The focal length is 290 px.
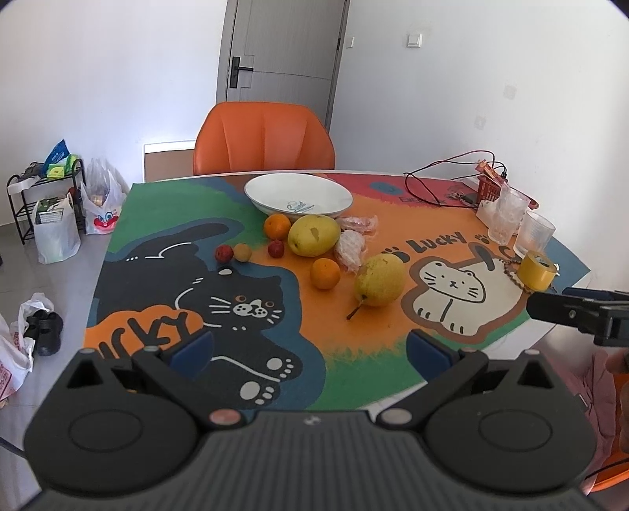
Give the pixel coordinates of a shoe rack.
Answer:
(43,197)

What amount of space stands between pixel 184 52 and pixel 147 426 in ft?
6.851

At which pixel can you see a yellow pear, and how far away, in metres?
(379,280), 0.323 metres

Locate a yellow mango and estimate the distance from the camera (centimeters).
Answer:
[313,235], 38.9 centimeters

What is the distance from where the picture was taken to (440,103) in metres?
1.116

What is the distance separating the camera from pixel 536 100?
0.684 meters

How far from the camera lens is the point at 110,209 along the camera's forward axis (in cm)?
152.4

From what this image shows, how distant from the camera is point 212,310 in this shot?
1.027 ft

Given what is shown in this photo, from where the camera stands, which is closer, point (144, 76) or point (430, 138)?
point (430, 138)

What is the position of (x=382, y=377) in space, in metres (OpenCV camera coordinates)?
(0.071, 0.116, 0.270)

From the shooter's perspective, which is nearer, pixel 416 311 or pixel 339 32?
pixel 416 311

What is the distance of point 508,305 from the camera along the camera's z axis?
39.3 cm

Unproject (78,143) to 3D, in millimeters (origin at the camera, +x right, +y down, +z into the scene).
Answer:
(-1593, -815, 1402)

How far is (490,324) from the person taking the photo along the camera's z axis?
35.0cm

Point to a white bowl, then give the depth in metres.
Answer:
(298, 195), 0.584 metres

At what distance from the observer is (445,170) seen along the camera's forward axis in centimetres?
118.1

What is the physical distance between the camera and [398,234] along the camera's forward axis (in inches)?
20.74

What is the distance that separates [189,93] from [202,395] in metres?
2.060

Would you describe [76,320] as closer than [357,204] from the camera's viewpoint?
No

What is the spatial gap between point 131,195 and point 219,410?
24.49 inches

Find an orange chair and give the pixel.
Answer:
(263, 138)

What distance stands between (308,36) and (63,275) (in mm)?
2232
